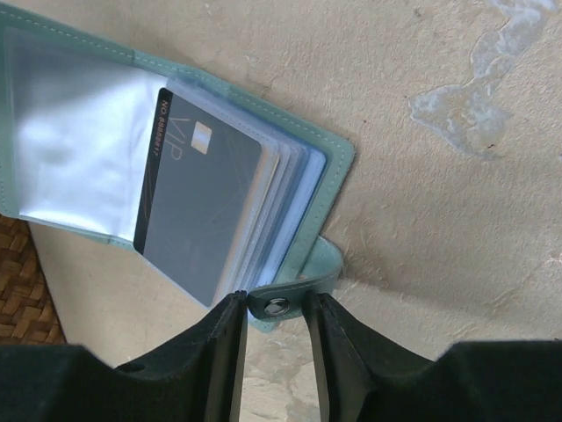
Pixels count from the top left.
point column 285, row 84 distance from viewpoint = 15 centimeters
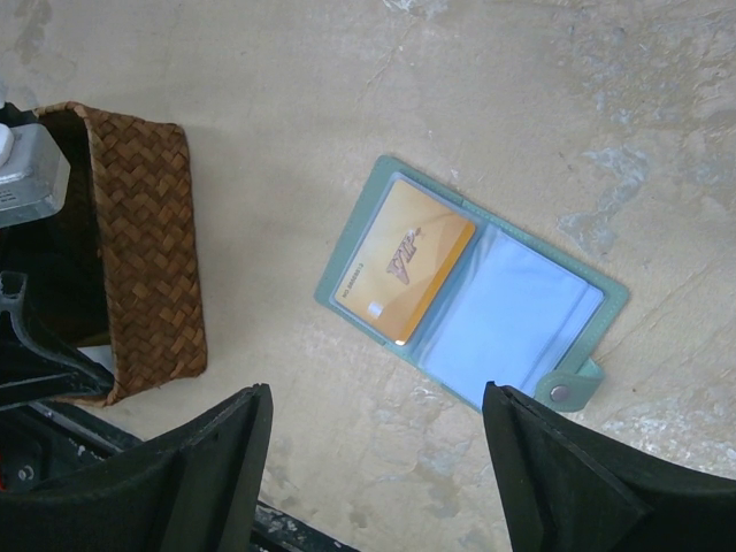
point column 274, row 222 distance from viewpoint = 35 centimeters
